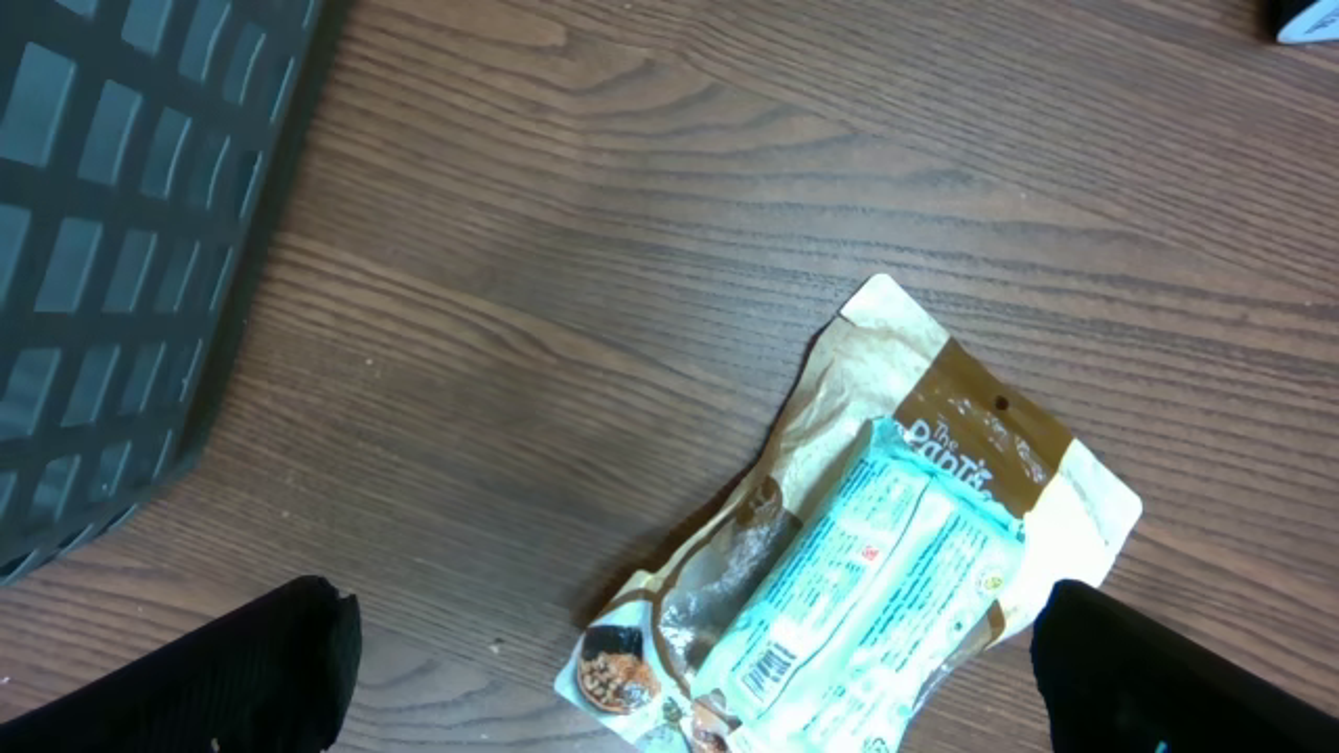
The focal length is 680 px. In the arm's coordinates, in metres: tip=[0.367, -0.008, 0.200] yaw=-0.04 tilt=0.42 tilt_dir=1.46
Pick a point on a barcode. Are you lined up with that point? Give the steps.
Barcode: pixel (768, 670)
Spot straight below the gripper: (656, 437)
Error right in the picture ≈ 0.042 m
Error up in the picture ≈ -0.082 m
Picture right, in the arm's axes = (cos(yaw), sin(yaw)) = (cos(-0.04), sin(-0.04)) = (0.999, -0.040)
Picture up, in the arm's axes = (-sin(yaw), cos(yaw)) = (0.040, 0.999)
Move = error right × picture right + error up × picture up = 0.042 × (0.999, -0.040) + (-0.082) × (0.040, 0.999) = (0.039, -0.084) m
New position = tip + move = (0.367, -0.008) + (0.039, -0.084) = (0.406, -0.092) m
Distance to move = √(0.039² + (-0.084)²) = 0.093 m
Lined up (within 0.02 m)? 0.093 ≥ 0.02, so no
